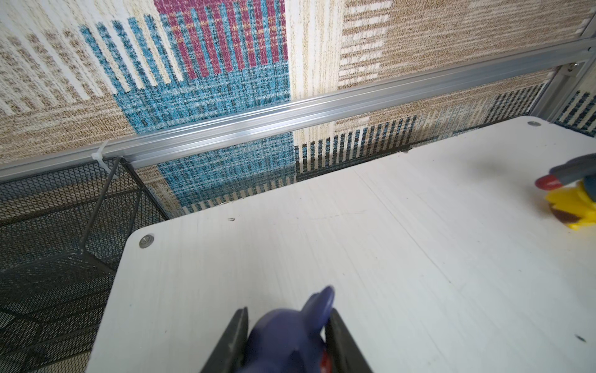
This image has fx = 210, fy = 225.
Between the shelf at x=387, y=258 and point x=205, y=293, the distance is 0.138 m.
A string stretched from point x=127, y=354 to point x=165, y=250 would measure 0.069 m.
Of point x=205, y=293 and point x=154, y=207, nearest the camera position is point x=205, y=293.
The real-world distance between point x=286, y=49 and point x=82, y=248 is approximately 0.279 m.
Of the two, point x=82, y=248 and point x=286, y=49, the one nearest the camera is point x=82, y=248.
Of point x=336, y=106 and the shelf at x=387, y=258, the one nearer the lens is the shelf at x=387, y=258.
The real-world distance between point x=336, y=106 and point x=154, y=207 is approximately 0.296 m.
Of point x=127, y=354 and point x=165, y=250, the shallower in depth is point x=127, y=354.
